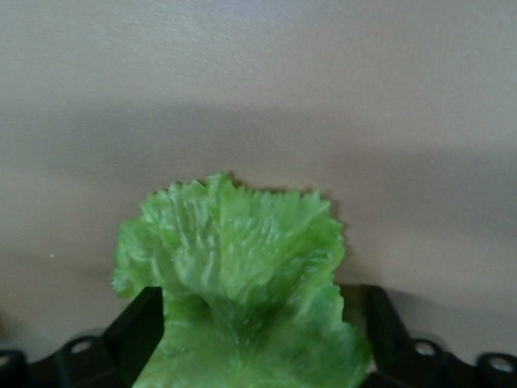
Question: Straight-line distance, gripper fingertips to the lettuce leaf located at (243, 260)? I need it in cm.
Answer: 4.2 centimeters.

